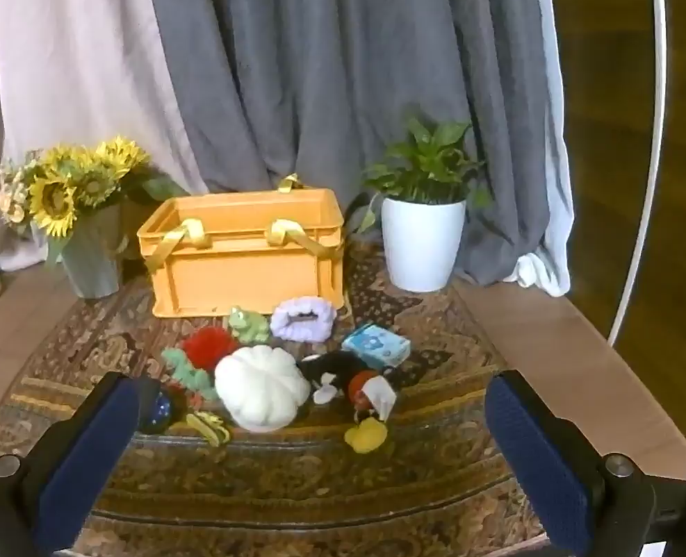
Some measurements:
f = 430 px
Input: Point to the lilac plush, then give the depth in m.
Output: [301, 318], 0.570 m
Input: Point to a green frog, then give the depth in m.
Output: [246, 323], 0.555 m
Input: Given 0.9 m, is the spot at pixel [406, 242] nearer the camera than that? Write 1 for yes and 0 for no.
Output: 1
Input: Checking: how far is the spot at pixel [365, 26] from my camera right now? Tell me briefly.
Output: About 0.646 m from the camera.
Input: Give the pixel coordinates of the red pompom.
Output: [209, 346]
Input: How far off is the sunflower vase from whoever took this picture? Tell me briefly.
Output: The sunflower vase sits about 0.618 m away.
